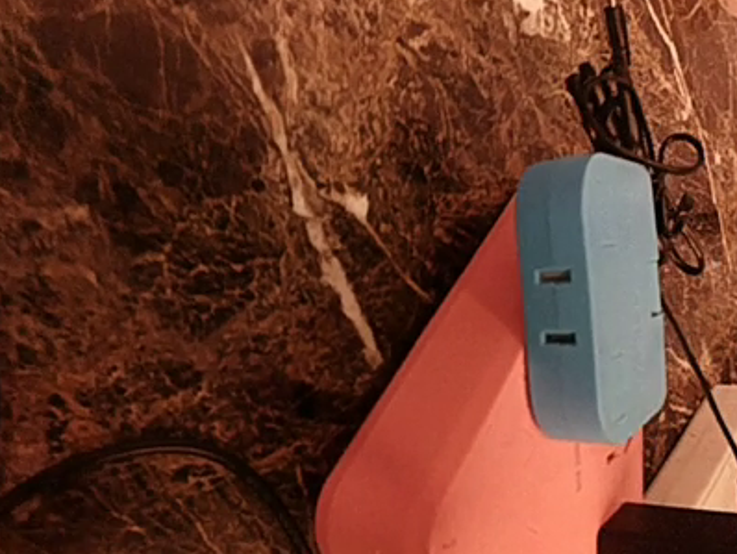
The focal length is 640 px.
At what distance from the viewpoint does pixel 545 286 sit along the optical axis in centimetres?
12.5

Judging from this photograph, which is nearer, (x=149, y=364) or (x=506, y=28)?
(x=149, y=364)

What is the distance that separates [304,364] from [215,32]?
0.267 feet

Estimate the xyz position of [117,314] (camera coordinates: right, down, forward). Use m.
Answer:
(-0.052, 0.007, 0.125)

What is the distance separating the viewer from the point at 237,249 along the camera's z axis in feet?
0.465

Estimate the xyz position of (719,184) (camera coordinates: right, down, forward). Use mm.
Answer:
(184, -53, 300)

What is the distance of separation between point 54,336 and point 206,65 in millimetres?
68

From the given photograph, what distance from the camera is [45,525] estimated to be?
0.111 metres

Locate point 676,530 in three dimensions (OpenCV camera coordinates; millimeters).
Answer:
(84, 69, 150)

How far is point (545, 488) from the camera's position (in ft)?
0.448

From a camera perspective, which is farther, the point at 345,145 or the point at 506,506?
the point at 345,145

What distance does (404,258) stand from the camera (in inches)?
6.70

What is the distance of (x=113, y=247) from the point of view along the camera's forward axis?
0.125 meters

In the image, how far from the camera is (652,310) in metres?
0.142

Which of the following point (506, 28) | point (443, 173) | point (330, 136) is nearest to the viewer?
point (330, 136)

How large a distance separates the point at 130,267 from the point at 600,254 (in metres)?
0.097

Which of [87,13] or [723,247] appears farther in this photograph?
[723,247]

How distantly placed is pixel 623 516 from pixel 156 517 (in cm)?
12.8

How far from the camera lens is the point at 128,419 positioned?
0.124 meters

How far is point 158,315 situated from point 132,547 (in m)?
0.050

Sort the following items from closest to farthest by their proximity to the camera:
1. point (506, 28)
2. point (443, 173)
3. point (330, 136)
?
point (330, 136)
point (443, 173)
point (506, 28)

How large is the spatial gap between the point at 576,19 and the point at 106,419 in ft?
0.699

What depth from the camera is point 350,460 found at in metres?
0.125
